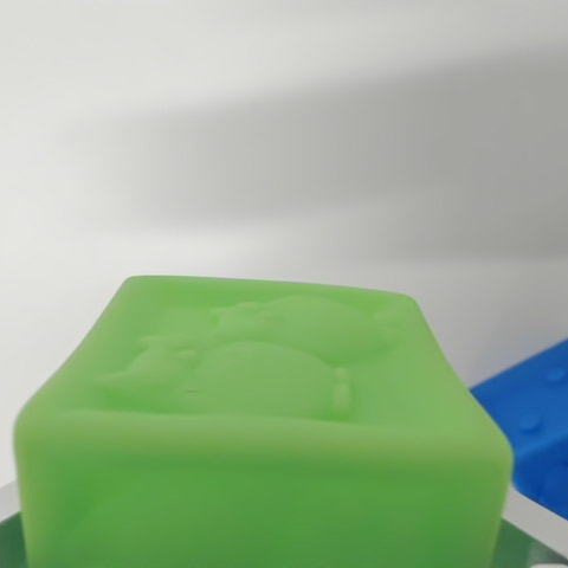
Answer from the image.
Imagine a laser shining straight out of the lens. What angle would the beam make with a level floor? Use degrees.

73

